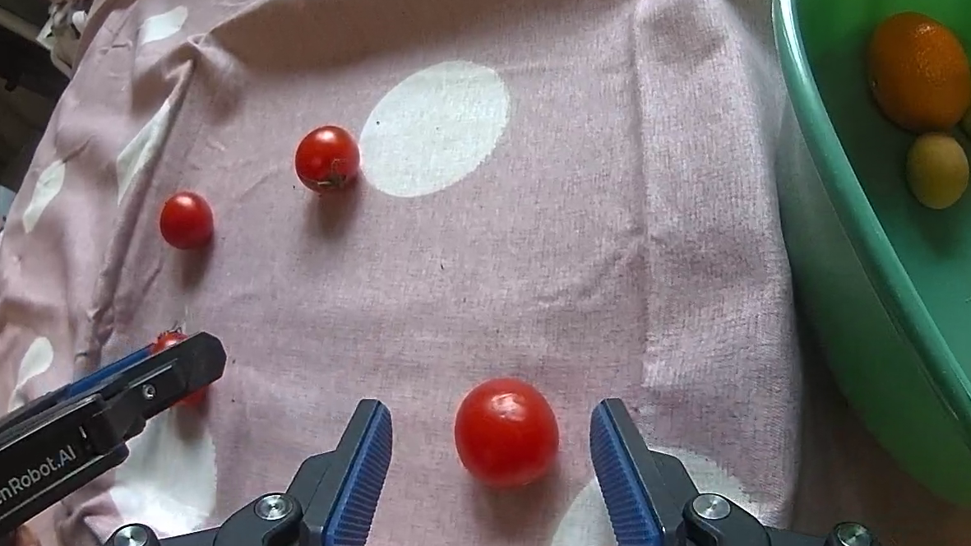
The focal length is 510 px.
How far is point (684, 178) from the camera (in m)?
0.140
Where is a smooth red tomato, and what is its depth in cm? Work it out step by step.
Location: (505, 427)
Edges: (506, 378), (506, 487)
Size in the image = 487 − 378 = 109 px
Real size ≈ 3.0 cm
Distance = focal length × real size / size in the image = 510 × 3.0 / 109 = 14.0 cm
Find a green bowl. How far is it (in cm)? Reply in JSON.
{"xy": [926, 315], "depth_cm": 5.7}
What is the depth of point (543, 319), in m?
0.159
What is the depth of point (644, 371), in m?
0.131
